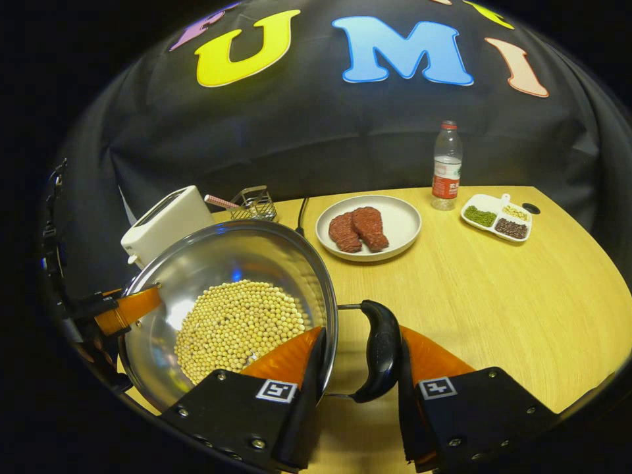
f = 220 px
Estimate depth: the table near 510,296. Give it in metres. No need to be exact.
The depth is 0.19 metres.

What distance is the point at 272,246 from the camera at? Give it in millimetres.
Close to 232 millimetres.

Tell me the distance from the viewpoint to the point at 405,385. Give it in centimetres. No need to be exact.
6 centimetres from the camera.

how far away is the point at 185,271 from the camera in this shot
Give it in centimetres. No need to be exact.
25 centimetres.

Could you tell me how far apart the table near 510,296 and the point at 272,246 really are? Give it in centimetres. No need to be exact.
Just about 34 centimetres.

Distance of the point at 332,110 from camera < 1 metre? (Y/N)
Y

